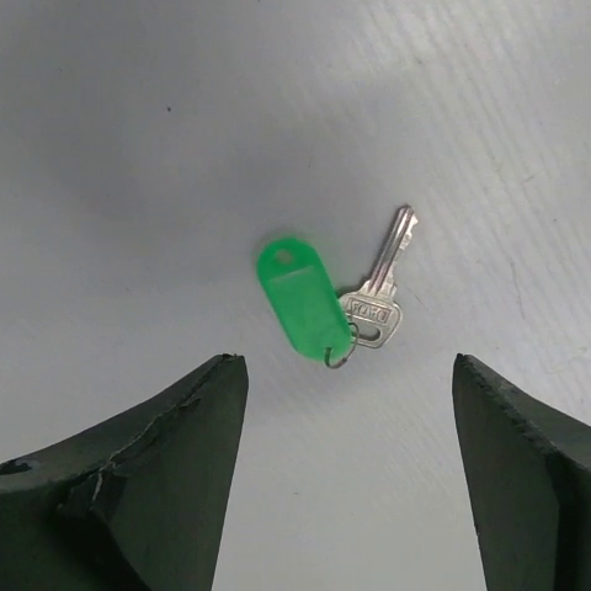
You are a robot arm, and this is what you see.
Question: How far to the side of the end effector does the silver key @ (373, 310) lie?
Answer: Best guess: 0.9 centimeters right.

Question: Side of the green tag with respect to the end effector: left or right?
Answer: Left, judging by the image.

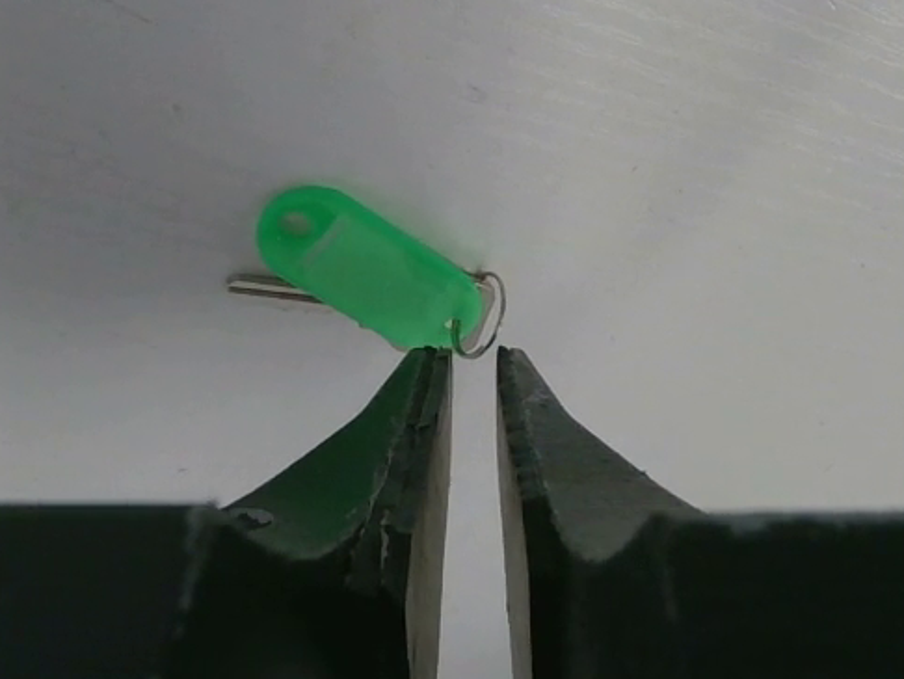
Question: How far to the side of the end effector does the green tag lie?
Answer: Best guess: 2.5 centimeters left.

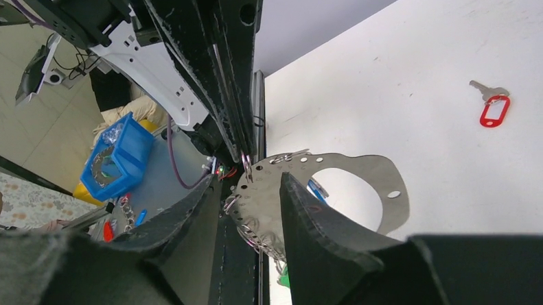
Question: How far to the side of the end effector does the red tag @ (497, 105) lie?
Answer: Best guess: 30.8 centimeters right.

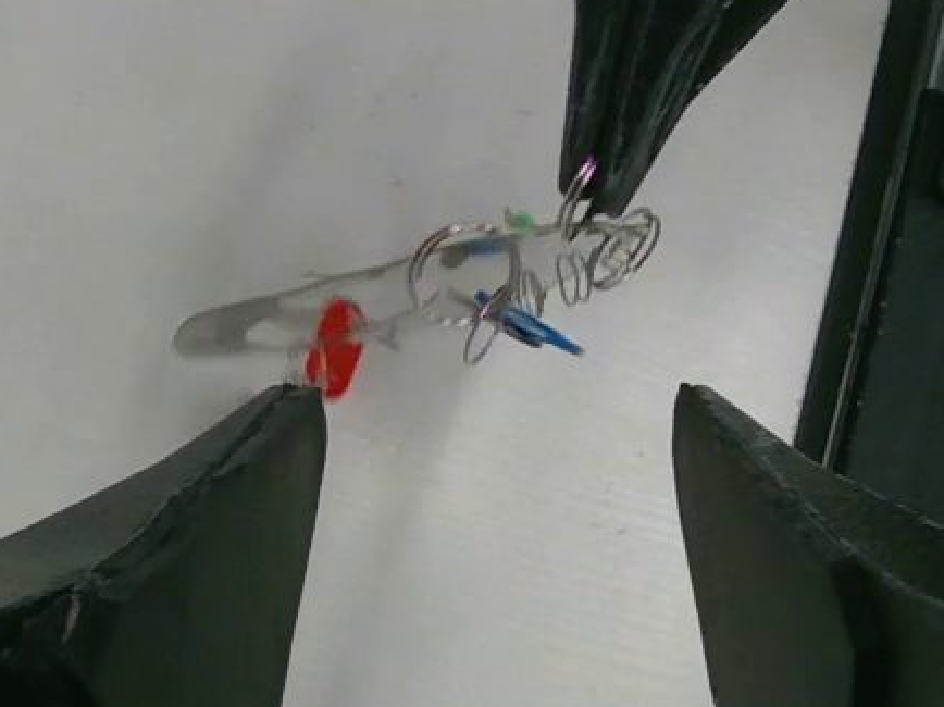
Question: How far to the side of the end effector does the red-tagged key lie?
Answer: Best guess: 7.4 centimeters left.

